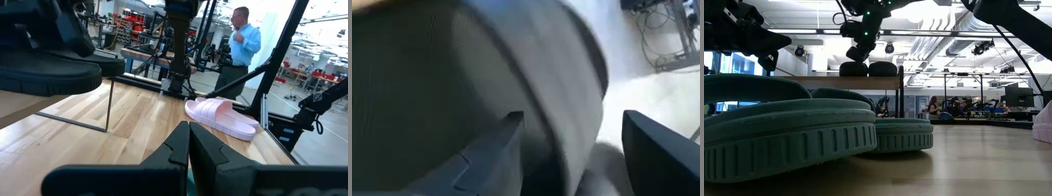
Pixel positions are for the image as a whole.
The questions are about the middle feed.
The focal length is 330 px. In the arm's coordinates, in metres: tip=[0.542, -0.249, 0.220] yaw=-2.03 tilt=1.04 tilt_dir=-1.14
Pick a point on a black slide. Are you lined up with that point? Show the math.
Black slide: at (366, 88)
Spot straight below the gripper: (353, 164)
Error right in the picture: about -0.046 m (measured in the arm's xy plane; from this camera angle, the point appears right of the landing spot)
Error up in the picture: about 0.015 m
Picture right, in the arm's axes = (cos(yaw), sin(yaw)) = (cos(-2.03), sin(-2.03)) = (-0.443, -0.896)
Picture up, in the arm's axes = (-sin(yaw), cos(yaw)) = (0.896, -0.443)
Move = error right * picture right + error up * picture up = -0.046 * (-0.443, -0.896) + 0.015 * (0.896, -0.443) = (0.034, 0.035) m
Target = tip + move = (0.542, -0.249) + (0.034, 0.035) = (0.576, -0.214) m
Distance to move = sqrt(0.034^2 + 0.035^2) = 0.049 m
Lined up (within 0.02 m)? 0.049 >= 0.02, so no
